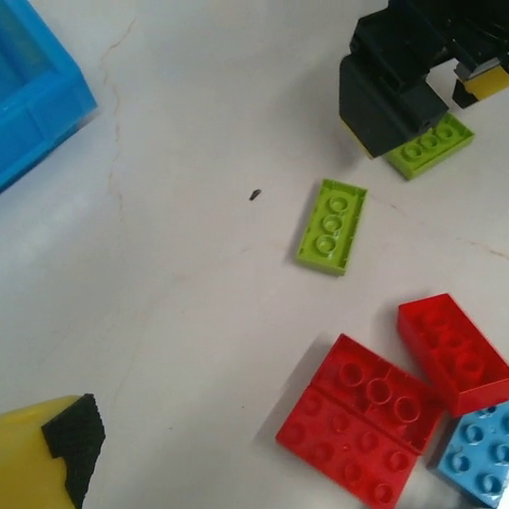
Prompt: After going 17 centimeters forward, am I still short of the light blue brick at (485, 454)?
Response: No

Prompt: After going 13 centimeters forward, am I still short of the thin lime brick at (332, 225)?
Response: Yes

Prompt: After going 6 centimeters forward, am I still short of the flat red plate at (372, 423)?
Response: Yes

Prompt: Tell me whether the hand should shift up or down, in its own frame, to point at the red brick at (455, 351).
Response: Down

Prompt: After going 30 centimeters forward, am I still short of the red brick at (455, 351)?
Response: No

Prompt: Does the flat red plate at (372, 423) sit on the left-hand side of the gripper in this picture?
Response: No

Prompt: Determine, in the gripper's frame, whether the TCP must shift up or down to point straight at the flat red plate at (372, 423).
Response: Down

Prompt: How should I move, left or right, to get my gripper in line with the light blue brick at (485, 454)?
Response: Right

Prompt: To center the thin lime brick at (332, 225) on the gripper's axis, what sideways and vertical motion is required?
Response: 1.7 centimeters to the right; 2.9 centimeters down

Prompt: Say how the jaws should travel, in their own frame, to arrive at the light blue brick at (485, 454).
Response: 8.8 centimeters to the right; 10.2 centimeters down; 7.5 centimeters forward

